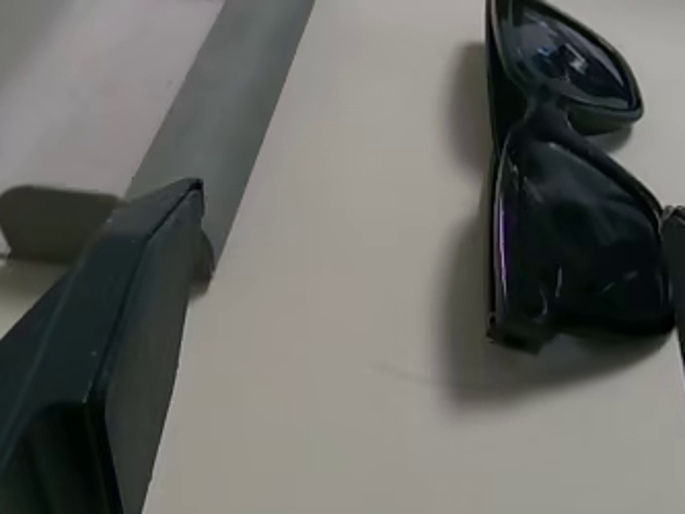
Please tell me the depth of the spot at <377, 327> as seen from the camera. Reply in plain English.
The spot at <377, 327> has a depth from the camera of 212 mm.

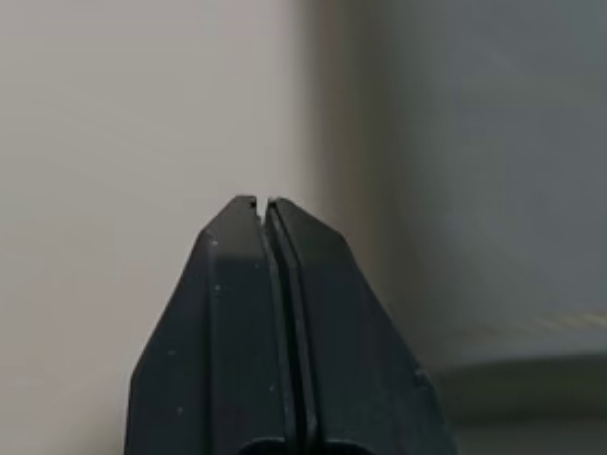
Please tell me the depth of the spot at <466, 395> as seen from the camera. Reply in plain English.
The spot at <466, 395> has a depth from the camera of 141 mm.

